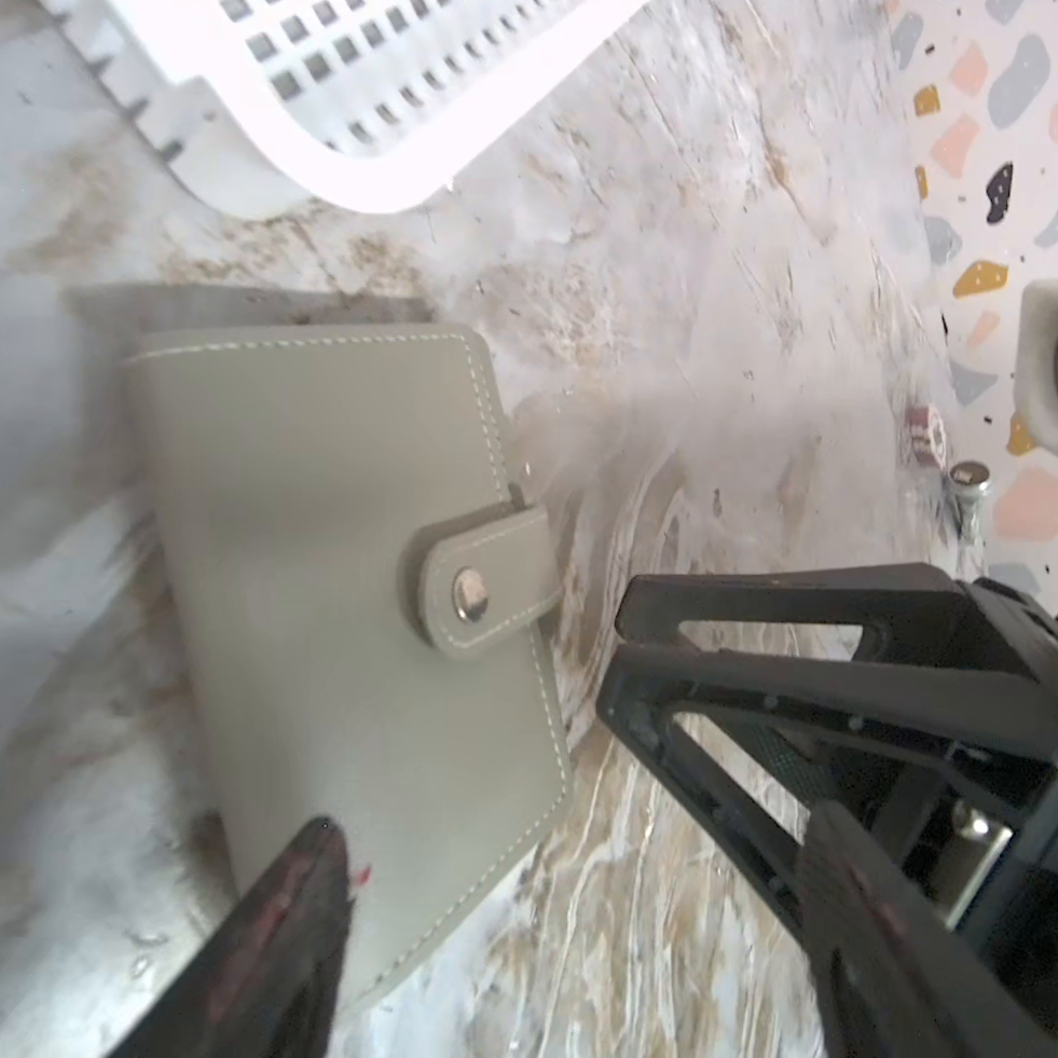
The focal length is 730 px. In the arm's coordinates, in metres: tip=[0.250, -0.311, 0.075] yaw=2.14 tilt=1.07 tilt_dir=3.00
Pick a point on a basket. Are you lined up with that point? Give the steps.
Basket: pixel (335, 19)
Going straight down, the gripper lands at: (380, 805)
Error right in the picture ≈ -0.016 m
Error up in the picture ≈ 0.143 m
Picture right, in the arm's axes = (cos(yaw), sin(yaw)) = (cos(2.14), sin(2.14)) = (-0.539, 0.842)
Picture up, in the arm's axes = (-sin(yaw), cos(yaw)) = (-0.842, -0.539)
Move = error right · picture right + error up · picture up = -0.016 · (-0.539, 0.842) + 0.143 · (-0.842, -0.539) = (-0.112, -0.091) m
Goal = tip + move = (0.250, -0.311) + (-0.112, -0.091) = (0.138, -0.402) m
Distance to move = √((-0.112)² + (-0.091)²) = 0.144 m
Lined up (within 0.02 m)? 0.144 ≥ 0.02, so no
